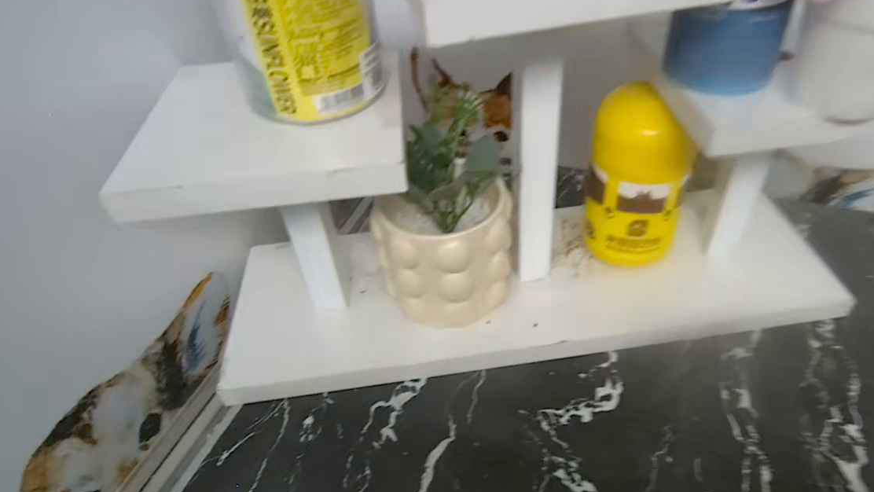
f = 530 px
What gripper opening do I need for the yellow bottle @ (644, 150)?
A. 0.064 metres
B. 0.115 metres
A.
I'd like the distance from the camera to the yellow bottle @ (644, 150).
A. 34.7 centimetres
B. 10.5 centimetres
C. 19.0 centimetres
A.
